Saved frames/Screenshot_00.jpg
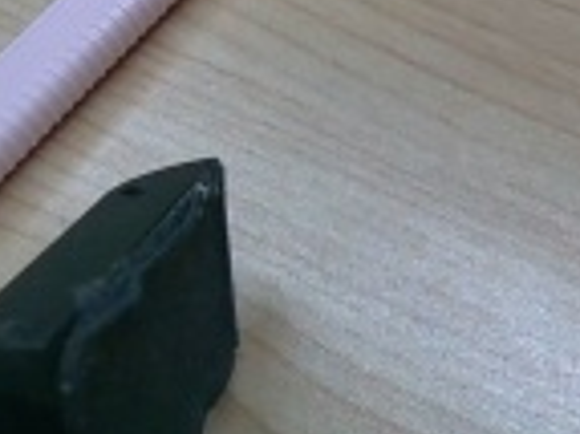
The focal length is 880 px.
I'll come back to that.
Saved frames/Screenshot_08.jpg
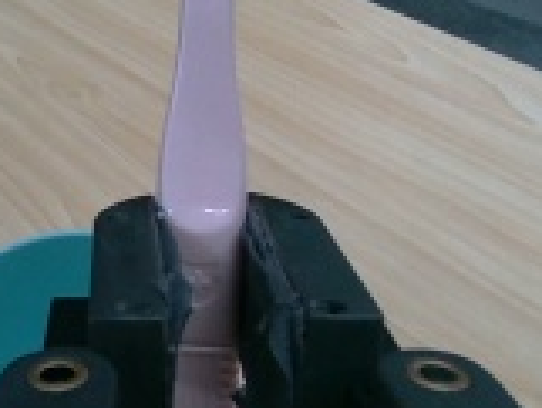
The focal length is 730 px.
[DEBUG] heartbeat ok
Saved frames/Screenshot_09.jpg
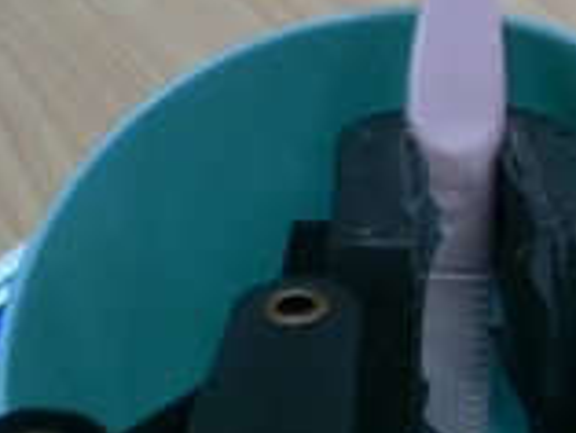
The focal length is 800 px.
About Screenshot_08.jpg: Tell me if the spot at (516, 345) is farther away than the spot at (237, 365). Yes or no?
yes

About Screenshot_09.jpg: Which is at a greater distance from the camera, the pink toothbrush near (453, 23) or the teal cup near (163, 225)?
the teal cup

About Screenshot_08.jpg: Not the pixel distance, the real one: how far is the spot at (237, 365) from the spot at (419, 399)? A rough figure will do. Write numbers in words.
thirty millimetres

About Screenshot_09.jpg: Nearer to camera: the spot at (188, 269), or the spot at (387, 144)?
the spot at (387, 144)

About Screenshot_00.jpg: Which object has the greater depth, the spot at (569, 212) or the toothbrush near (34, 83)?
the toothbrush near (34, 83)

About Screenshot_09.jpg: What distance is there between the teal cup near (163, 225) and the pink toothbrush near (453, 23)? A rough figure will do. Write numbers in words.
fifty-two millimetres

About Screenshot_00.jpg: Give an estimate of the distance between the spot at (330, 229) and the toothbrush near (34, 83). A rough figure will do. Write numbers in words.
forty-seven millimetres

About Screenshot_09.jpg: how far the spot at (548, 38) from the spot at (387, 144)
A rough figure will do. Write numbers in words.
twenty-two millimetres

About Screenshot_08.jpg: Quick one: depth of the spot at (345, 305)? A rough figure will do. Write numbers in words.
seventy-eight millimetres

